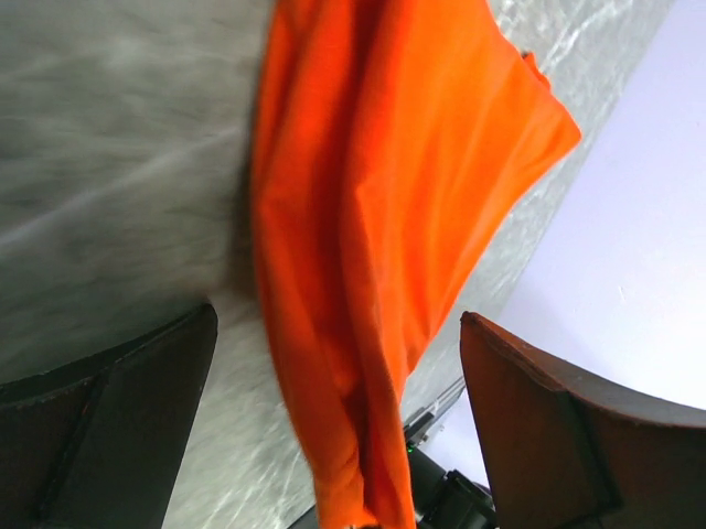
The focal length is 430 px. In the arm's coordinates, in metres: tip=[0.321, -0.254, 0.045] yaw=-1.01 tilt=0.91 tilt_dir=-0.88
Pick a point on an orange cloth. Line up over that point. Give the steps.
Orange cloth: at (408, 126)
Going straight down, the gripper lands at: (264, 273)
Error right in the image ≈ 0.055 m
Error up in the image ≈ 0.046 m
Image right, in the arm's axes = (cos(yaw), sin(yaw)) = (cos(-1.01), sin(-1.01)) = (0.532, -0.847)
Image up, in the arm's axes = (-sin(yaw), cos(yaw)) = (0.847, 0.532)
Move = error right · image right + error up · image up = 0.055 · (0.532, -0.847) + 0.046 · (0.847, 0.532) = (0.068, -0.022) m
New position = tip + move = (0.321, -0.254) + (0.068, -0.022) = (0.389, -0.276) m
Distance to move = √(0.068² + (-0.022)²) = 0.071 m
Lined up before the move (within 0.02 m)? 0.071 ≥ 0.02, so no
